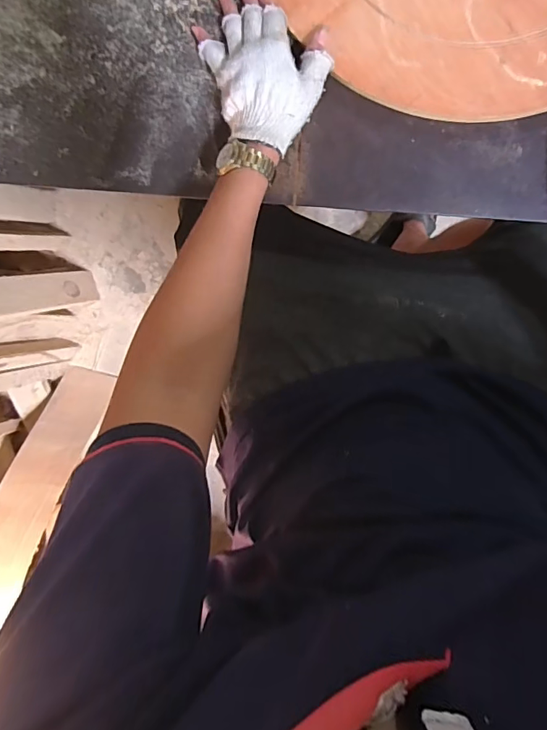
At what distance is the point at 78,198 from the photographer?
1.209m

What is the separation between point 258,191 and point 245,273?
3.24 inches

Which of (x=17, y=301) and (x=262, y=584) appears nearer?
(x=262, y=584)

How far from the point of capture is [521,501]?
1.322ft

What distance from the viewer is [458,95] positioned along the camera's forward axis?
0.434 m

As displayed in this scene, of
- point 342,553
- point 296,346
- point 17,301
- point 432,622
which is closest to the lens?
point 432,622

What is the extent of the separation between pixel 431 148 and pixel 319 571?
15.88 inches

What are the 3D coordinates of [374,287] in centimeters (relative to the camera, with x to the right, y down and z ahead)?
(11.5, -9.5, 52.3)

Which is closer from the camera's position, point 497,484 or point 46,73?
point 497,484

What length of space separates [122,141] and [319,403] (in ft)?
1.180

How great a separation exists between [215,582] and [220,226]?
300 millimetres

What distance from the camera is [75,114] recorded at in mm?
490

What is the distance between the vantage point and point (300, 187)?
0.487m

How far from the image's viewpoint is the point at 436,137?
0.456 meters

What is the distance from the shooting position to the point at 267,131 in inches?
16.82

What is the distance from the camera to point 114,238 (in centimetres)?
126.8

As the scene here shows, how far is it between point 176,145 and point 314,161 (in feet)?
0.514

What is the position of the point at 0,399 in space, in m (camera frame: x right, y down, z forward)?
(-0.716, 0.062, 1.314)

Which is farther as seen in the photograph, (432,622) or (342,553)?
(342,553)

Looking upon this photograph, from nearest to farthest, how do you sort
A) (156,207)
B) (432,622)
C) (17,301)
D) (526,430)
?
(432,622)
(526,430)
(17,301)
(156,207)

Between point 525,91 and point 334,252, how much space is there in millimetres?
262

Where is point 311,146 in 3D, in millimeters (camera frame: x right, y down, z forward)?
(42, -242, 473)

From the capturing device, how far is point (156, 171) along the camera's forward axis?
1.635 ft
